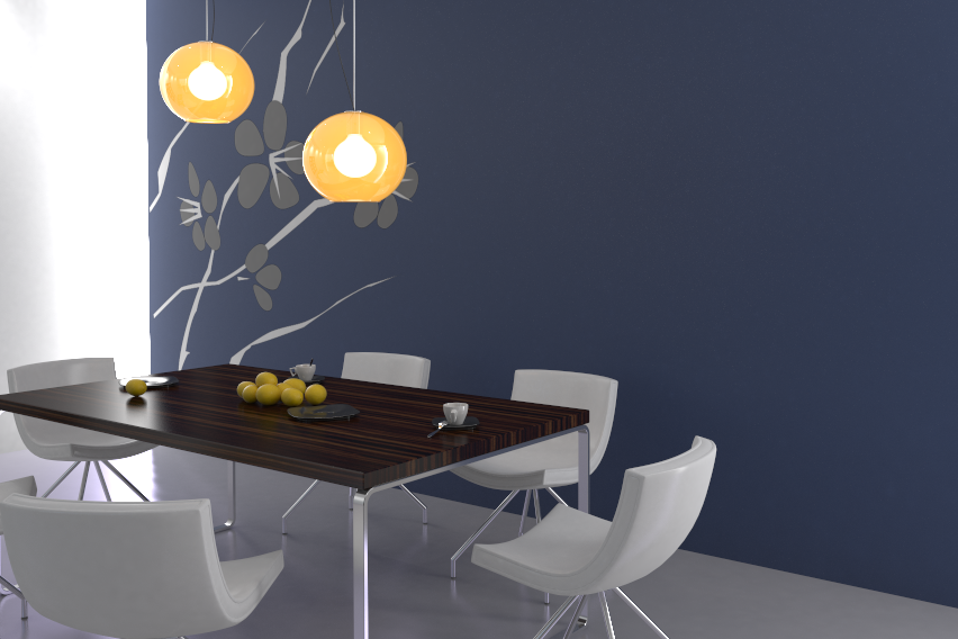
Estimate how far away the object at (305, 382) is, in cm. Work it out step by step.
Edge pixels: (284, 380), (323, 381)
Physical size ≈ 16.2 cm
Size in pixels = √((323 − 284)² + (381 − 380)²) = 39 px
Focal length ≈ 1000 px
Distance = focal length × physical size / size in pixels = 1000 × 16.2 / 39 = 415.4 cm
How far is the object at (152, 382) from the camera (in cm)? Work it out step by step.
Edge pixels: (119, 384), (178, 380)
Physical size ≈ 24.8 cm
Size in pixels = √((178 − 119)² + (384 − 380)²) = 59 px
Distance = focal length × physical size / size in pixels = 1000 × 24.8 / 59 = 420.3 cm
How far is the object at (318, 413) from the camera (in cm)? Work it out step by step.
Edge pixels: (287, 414), (359, 410)
Physical size ≈ 24.8 cm
Size in pixels = √((359 − 287)² + (414 − 410)²) = 72 px
Distance = focal length × physical size / size in pixels = 1000 × 24.8 / 72 = 344.4 cm
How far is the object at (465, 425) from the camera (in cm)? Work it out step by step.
Edge pixels: (431, 423), (479, 421)
Physical size ≈ 15.7 cm
Size in pixels = √((479 − 431)² + (423 − 421)²) = 48 px
Distance = focal length × physical size / size in pixels = 1000 × 15.7 / 48 = 327.1 cm
